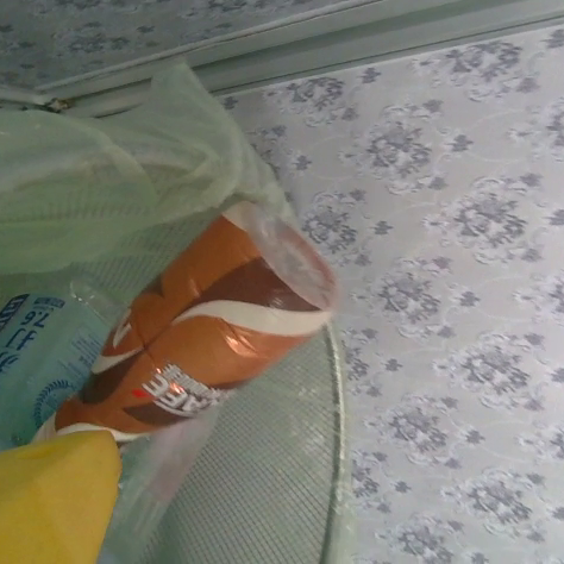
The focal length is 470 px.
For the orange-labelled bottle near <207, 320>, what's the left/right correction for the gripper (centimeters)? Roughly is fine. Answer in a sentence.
Laterally, the orange-labelled bottle near <207, 320> lies away from the gripper tips by 5 cm to the left.

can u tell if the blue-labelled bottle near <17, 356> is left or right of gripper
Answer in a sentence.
The blue-labelled bottle near <17, 356> lies to the gripper's left.

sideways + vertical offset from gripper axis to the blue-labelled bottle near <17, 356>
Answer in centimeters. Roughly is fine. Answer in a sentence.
The sideways and vertical offset from the gripper's axis to the blue-labelled bottle near <17, 356> is 17 cm to the left and 7 cm down.

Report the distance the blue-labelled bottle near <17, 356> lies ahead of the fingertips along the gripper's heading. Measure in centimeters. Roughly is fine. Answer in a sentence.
Projected onto the approach axis, the distance from the fingertips to the blue-labelled bottle near <17, 356> comes to 13 cm.

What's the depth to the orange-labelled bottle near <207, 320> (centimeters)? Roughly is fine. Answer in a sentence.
Measured from the camera, the orange-labelled bottle near <207, 320> is 16 cm away.

